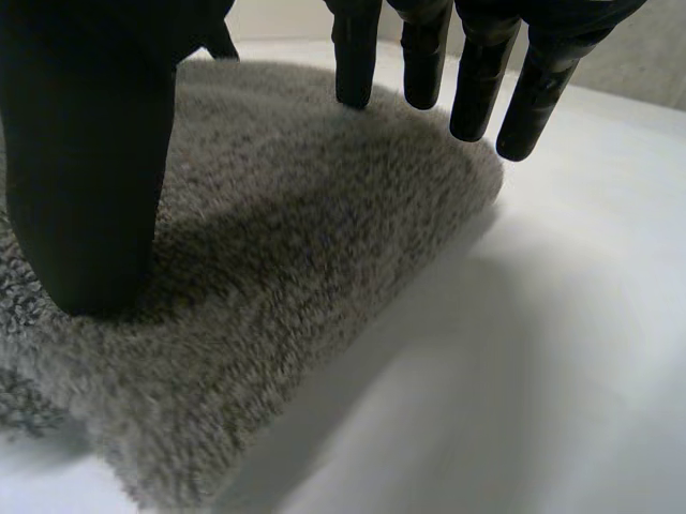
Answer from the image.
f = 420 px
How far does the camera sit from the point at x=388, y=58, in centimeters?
around 74.7 centimeters

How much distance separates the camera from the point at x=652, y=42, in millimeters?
around 527 millimeters

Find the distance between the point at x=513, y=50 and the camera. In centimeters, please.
around 65.8 centimeters

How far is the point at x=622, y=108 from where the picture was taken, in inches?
around 20.5 inches

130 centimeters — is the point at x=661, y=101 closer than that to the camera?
yes

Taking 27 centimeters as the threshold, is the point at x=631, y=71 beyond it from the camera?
yes

